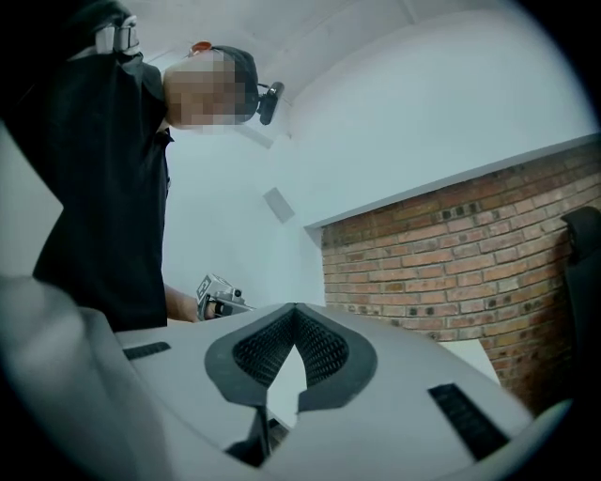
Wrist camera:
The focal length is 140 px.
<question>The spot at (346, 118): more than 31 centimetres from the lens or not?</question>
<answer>Yes</answer>
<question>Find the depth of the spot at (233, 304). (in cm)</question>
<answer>About 27.6 centimetres</answer>
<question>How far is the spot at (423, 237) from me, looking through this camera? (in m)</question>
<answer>About 0.537 metres</answer>
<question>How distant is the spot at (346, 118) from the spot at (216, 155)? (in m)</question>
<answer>About 0.886 metres</answer>
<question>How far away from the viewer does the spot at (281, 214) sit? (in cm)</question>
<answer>About 94.8 centimetres</answer>
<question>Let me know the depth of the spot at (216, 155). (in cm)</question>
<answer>About 75.2 centimetres</answer>
